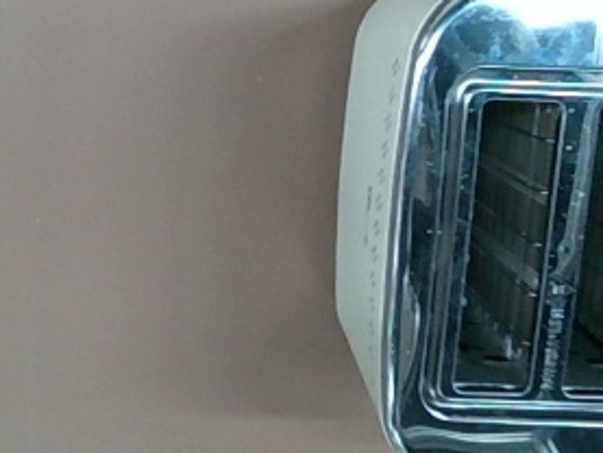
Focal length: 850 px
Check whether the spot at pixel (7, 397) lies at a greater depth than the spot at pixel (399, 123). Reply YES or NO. YES
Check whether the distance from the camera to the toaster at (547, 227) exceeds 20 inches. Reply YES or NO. NO
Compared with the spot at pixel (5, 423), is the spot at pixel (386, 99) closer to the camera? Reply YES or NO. YES
